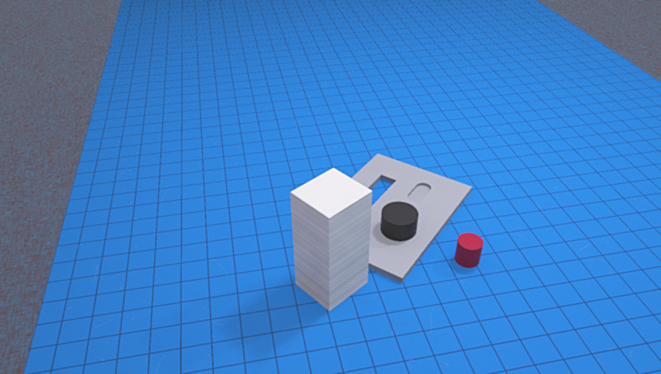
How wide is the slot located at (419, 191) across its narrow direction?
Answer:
Approx. 2 cm.
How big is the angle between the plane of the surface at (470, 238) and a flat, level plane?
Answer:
Approx. 0 deg.
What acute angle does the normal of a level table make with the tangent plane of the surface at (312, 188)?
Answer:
Approx. 90 deg.
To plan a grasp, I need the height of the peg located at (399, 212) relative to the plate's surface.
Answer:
Approx. 3 cm.
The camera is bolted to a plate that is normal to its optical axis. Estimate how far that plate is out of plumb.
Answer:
Approx. 37 deg.
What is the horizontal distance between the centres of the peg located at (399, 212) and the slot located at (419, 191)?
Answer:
Approx. 9 cm.
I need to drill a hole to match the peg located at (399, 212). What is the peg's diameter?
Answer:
Approx. 5 cm.
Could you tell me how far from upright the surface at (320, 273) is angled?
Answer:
Approx. 0 deg.
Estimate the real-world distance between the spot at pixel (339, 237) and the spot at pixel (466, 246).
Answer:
Approx. 19 cm.
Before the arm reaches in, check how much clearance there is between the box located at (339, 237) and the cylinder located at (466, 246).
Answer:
Approx. 12 cm.
